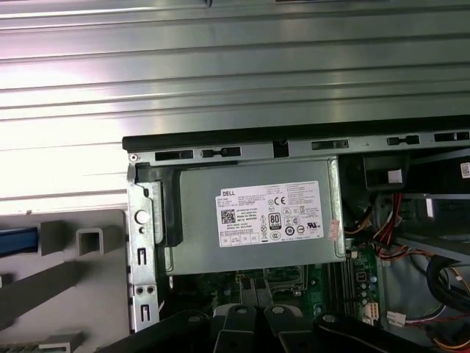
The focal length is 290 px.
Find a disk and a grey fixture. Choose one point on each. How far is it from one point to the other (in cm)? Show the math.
Disk: at (15, 241), depth ≈ 29.2 cm
Grey fixture: at (67, 287), depth ≈ 34.0 cm
Gap in the image plane ≈ 7.0 cm
Depth gap = 34.0 - 29.2 = 4.8 cm
Distance = √(gap in the image plane² + depth gap²) = √(7.0² + 4.8²) = 8.5 cm
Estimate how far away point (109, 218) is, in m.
0.363
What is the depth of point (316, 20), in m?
0.385
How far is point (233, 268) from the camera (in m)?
0.212
